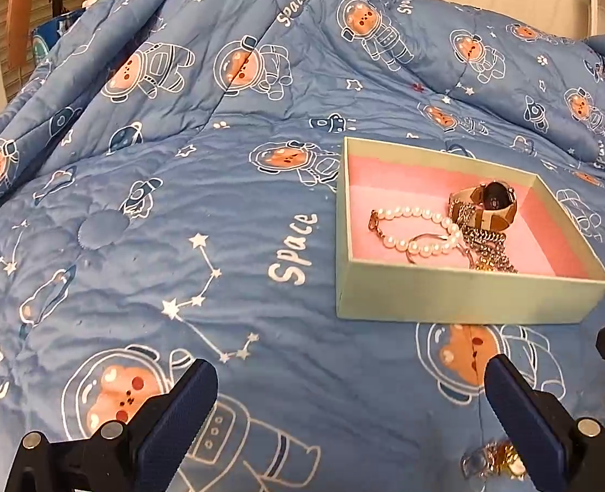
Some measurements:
The spot at pixel (210, 10) vs the earrings at (494, 460), which is nearer the lens?
=> The earrings at (494, 460)
The spot at pixel (85, 413) vs the box at (461, 303), which is nearer the lens?
=> The spot at pixel (85, 413)
The quilt at (188, 201) vs the spot at pixel (70, 285), which is nearer the lens?
=> The spot at pixel (70, 285)
The spot at pixel (314, 37) vs the spot at pixel (205, 396), which is nearer the lens?
=> The spot at pixel (205, 396)
The spot at pixel (455, 418) vs the spot at pixel (111, 75), which is nearer the lens?
=> The spot at pixel (455, 418)
